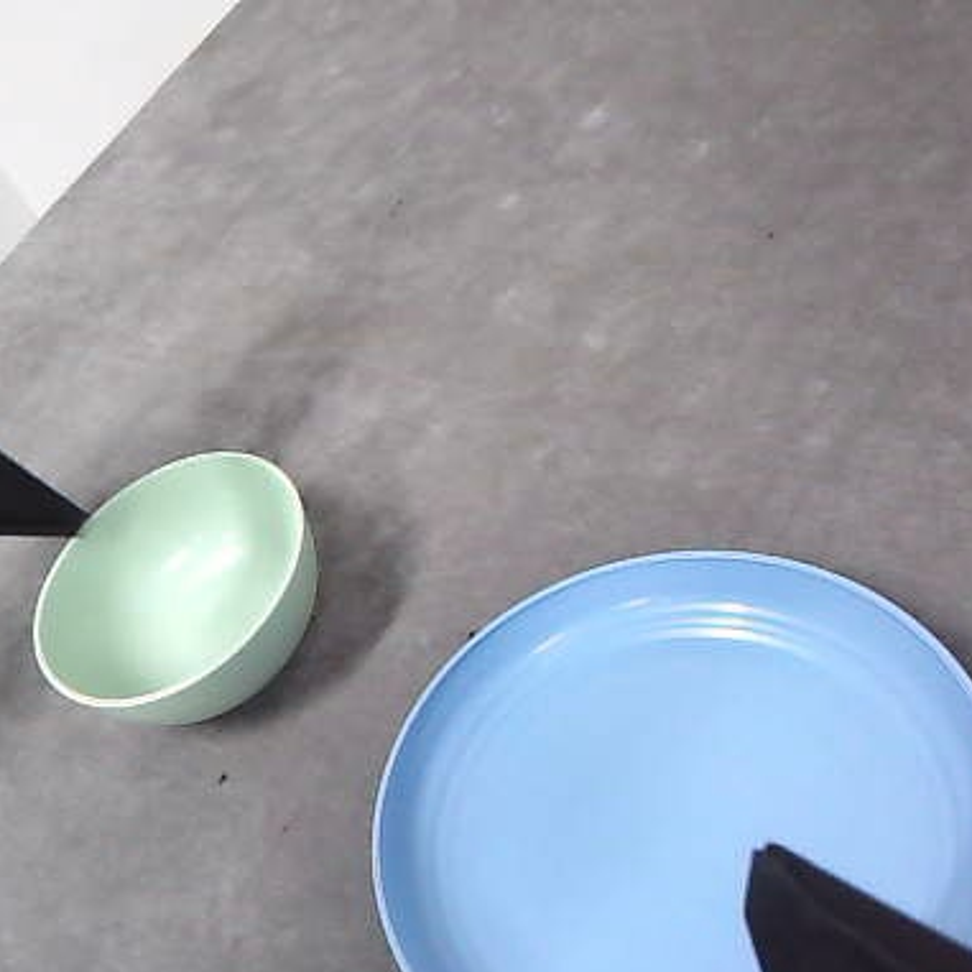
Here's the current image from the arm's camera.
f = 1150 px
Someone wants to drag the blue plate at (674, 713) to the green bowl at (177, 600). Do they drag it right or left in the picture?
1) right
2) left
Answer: 2
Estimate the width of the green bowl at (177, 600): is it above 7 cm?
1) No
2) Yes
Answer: 2
